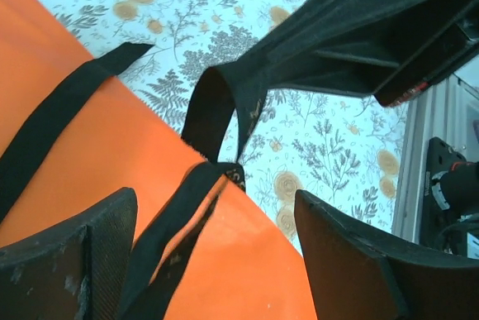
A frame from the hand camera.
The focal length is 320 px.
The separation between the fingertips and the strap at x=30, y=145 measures 15.8 cm.
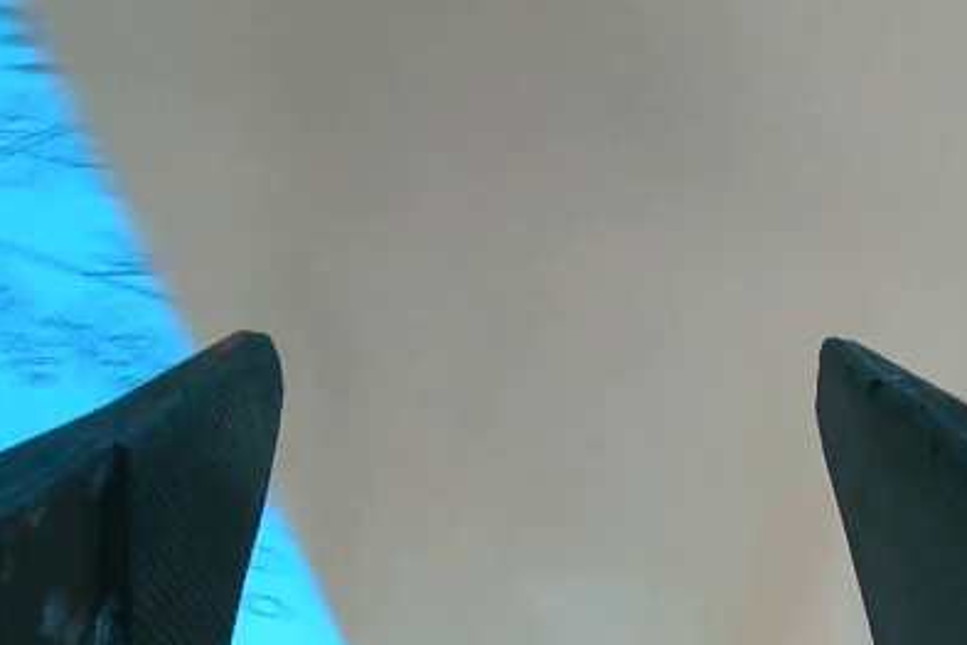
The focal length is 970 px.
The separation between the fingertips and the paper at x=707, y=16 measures 12.3 cm.
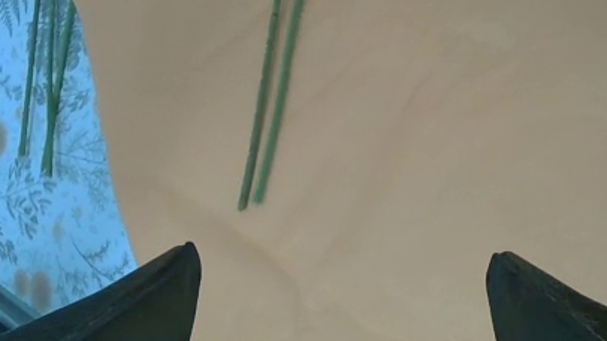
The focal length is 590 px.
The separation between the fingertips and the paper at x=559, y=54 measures 19.0 cm.
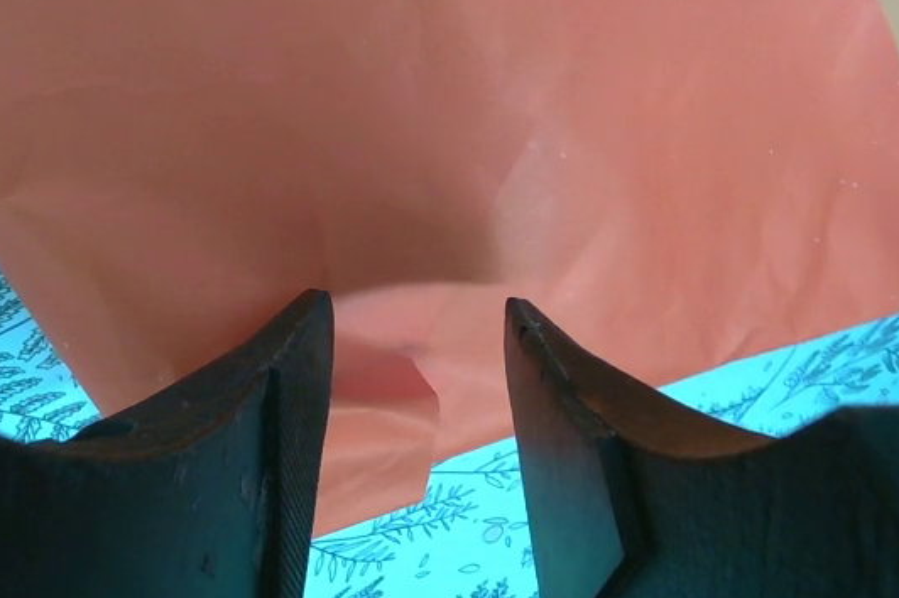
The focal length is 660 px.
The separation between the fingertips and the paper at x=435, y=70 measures 5.4 cm.
